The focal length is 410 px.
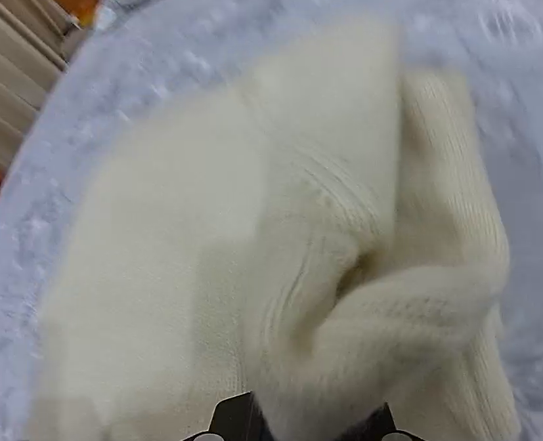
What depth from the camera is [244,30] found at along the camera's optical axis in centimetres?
46.7

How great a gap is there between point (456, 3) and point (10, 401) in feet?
1.90

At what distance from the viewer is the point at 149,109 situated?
48.1 centimetres

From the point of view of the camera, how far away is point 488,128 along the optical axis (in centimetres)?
20.9

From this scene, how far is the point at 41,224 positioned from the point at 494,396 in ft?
1.82

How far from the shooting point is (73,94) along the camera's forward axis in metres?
0.81

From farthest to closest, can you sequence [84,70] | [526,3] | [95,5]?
[95,5] > [84,70] > [526,3]

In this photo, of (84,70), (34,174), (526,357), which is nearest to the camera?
(526,357)

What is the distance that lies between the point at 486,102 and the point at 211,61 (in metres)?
0.34

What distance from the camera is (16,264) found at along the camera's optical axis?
1.610 feet

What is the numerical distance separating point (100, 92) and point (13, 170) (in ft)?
1.08

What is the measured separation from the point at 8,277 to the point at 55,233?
0.425ft

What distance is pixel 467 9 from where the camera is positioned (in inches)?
10.98

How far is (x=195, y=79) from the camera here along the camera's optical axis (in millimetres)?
456

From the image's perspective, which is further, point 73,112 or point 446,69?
point 73,112

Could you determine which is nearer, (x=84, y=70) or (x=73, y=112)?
(x=73, y=112)

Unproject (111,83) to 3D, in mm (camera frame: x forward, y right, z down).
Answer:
(658, -285, -249)

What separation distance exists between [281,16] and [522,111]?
32.3cm

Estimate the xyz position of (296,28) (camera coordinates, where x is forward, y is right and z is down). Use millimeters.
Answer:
(400, 23, -206)

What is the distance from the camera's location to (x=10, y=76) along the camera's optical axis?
148.4 centimetres

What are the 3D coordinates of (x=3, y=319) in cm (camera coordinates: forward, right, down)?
(43.2, -35.0, 11.6)

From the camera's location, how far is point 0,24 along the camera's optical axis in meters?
1.46

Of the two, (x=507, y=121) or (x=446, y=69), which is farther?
(x=446, y=69)
